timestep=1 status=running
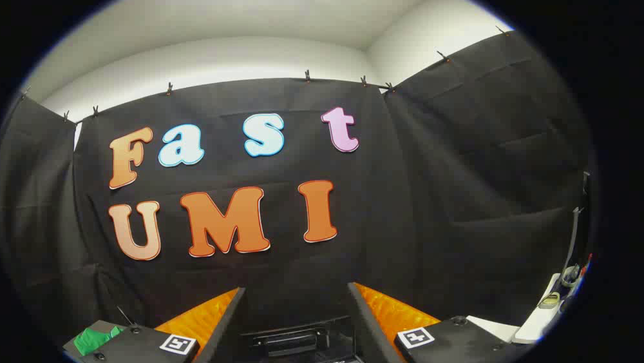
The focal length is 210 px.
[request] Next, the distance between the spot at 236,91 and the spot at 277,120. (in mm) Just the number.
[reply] 340
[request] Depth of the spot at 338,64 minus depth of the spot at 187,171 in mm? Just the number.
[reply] 666
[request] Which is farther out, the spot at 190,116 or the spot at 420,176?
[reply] spot at 420,176
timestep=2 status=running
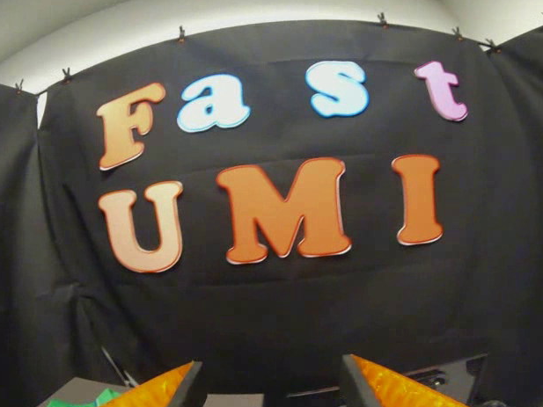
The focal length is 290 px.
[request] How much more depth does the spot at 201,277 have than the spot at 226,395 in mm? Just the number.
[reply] 545
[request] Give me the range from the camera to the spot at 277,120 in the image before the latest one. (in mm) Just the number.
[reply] 1083
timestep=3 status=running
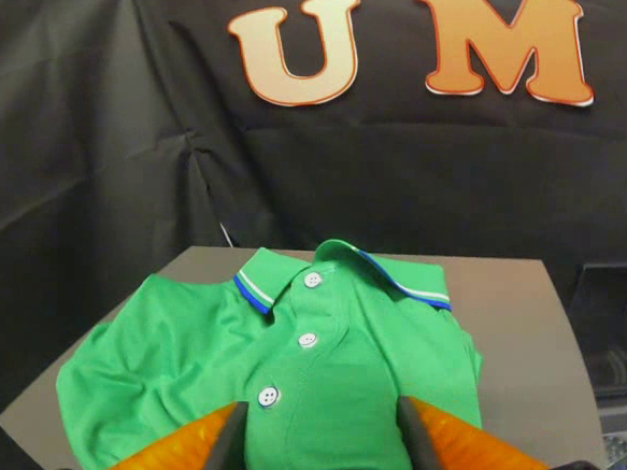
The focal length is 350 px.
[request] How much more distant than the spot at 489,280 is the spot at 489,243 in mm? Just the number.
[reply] 523
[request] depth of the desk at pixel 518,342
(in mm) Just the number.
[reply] 211
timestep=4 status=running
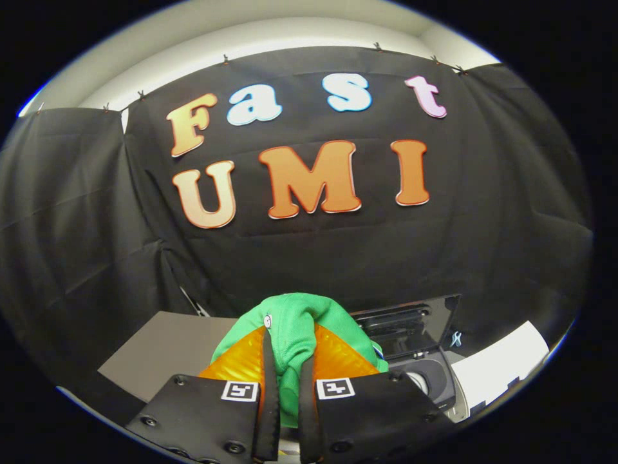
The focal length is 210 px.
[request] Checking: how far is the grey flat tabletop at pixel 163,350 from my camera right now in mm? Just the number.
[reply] 316
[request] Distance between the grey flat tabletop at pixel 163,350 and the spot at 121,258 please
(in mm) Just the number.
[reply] 709
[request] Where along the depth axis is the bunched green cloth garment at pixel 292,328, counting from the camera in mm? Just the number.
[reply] 110
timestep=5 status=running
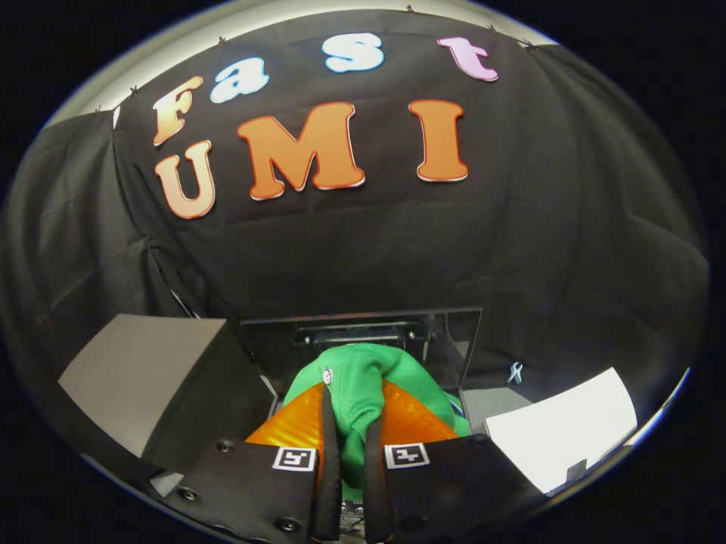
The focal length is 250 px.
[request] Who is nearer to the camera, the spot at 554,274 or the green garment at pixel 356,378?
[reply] green garment at pixel 356,378
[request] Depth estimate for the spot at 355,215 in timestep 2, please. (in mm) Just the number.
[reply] 882
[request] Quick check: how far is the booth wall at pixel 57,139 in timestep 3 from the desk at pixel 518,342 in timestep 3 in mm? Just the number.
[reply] 921
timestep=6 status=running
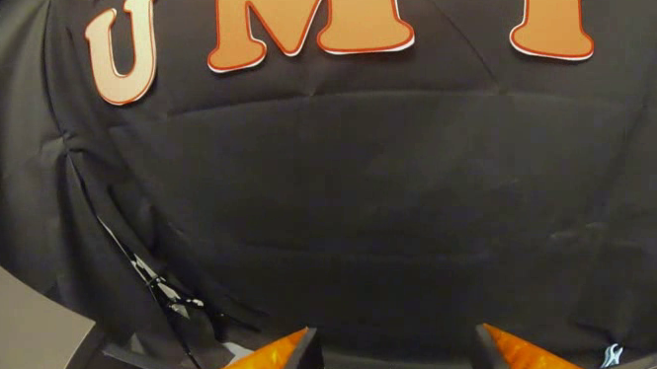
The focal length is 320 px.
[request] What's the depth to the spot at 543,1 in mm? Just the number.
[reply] 382
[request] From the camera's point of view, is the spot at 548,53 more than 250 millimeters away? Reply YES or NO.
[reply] YES
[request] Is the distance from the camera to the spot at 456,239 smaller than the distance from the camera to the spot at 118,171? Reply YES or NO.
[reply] YES
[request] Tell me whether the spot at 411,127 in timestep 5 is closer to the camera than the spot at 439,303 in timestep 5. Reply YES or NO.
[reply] YES
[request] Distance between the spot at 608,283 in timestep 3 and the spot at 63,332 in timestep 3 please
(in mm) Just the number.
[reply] 1407
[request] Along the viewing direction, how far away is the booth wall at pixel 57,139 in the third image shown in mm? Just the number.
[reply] 631
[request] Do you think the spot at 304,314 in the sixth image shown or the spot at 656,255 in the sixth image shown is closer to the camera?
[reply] spot at 656,255 in the sixth image shown
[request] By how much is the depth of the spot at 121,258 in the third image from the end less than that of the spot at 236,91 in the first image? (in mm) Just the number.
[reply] 356
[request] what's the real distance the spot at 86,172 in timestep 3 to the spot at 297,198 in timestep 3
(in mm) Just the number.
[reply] 570
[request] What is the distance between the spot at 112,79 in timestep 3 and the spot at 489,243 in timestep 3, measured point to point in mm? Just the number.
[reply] 1089
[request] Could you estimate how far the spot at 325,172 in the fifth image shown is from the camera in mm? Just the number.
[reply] 728
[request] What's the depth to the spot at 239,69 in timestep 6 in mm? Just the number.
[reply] 594
